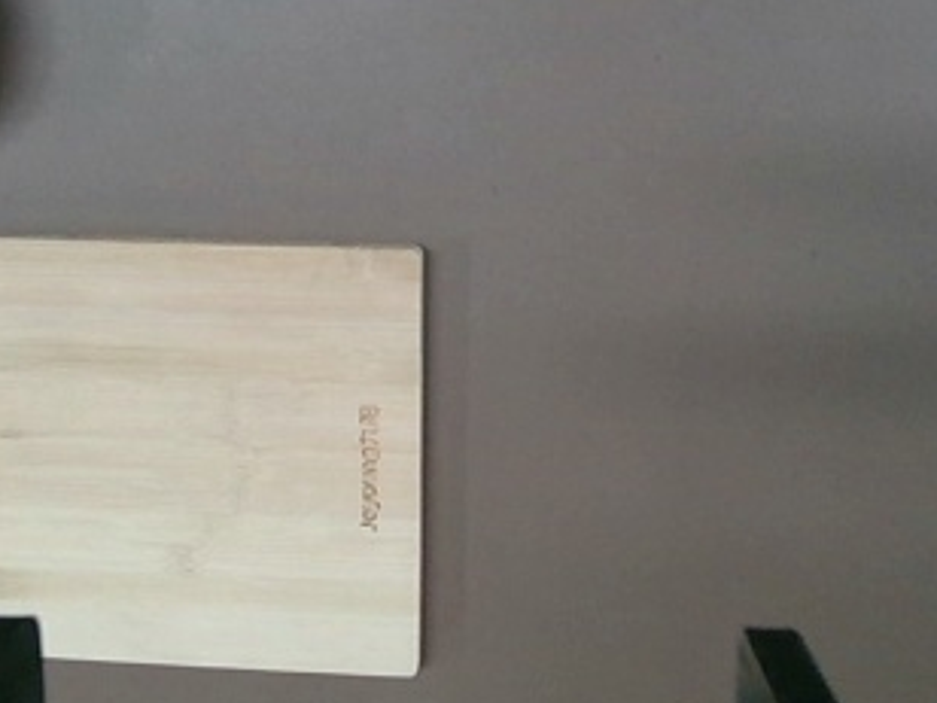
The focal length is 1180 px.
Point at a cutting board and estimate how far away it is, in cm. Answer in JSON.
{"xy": [184, 424], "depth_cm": 63.0}
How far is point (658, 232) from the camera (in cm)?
60.9
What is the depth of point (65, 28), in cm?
60.8
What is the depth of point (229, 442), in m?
0.631
